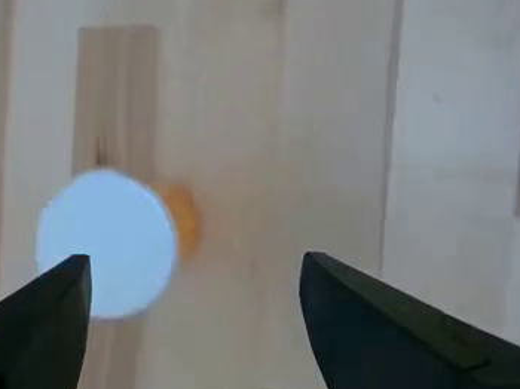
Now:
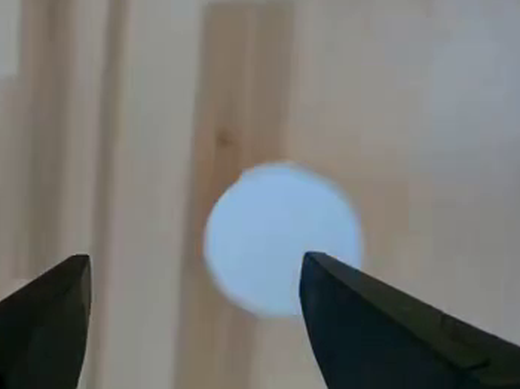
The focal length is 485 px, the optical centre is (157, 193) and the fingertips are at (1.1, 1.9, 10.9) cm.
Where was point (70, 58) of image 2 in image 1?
out of view
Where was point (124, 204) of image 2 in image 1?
[13, 225]
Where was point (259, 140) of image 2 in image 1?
[133, 154]
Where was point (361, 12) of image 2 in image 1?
[220, 31]
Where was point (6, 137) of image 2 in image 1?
out of view
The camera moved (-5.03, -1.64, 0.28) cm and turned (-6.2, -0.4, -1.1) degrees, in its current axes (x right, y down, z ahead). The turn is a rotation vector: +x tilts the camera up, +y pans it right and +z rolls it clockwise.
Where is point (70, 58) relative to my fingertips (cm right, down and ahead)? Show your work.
Match in image 1: out of view, so can't triangulate
Estimated depth ≈ 22.1 cm
Right of the camera = (x - centre x) · depth / focal length = (70 - 157) · 22.1 / 485 = -4.0 cm
Down from the camera = (y - centre y) · depth / focal length = (58 - 193) · 22.1 / 485 = -6.2 cm
From the fingertips = (right, down, depth) - fingertips = (-4.0, -6.2, 22.1) - (1.1, 1.9, 10.9) = (-5.1, -8.1, 11.2) cm
If I closed now, would that point be between the fingertips? no
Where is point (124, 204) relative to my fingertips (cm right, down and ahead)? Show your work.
Match in image 1: (13, 225)
Lens distortion: small
Corrected for the turn = (13, 225) rotated by (6.2, 0.4, 1.1) degrees = (17, 170)
Parallax in x = 17 - 124 = -107 px
Pixels from centre = 17 - 157 = -140 px
Depth = (focal length · move right - pixels from centre · move ahead) / parallax = (485 · (-5.03) - (-140) · 0.28) / (-107) = (-2439.55 - (-39.2)) / (-107) = -2400.35 / (-107) = 22.4 cm
Right of the camera = (x - centre x) · depth / focal length = (124 - 157) · 22.4 / 485 = -1.5 cm
Down from the camera = (y - centre y) · depth / focal length = (204 - 193) · 22.4 / 485 = 0.5 cm
From the fingertips = (right, down, depth) - fingertips = (-1.5, 0.5, 22.4) - (1.1, 1.9, 10.9) = (-2.6, -1.4, 11.5) cm
If I closed now, would that point be between the fingertips? no
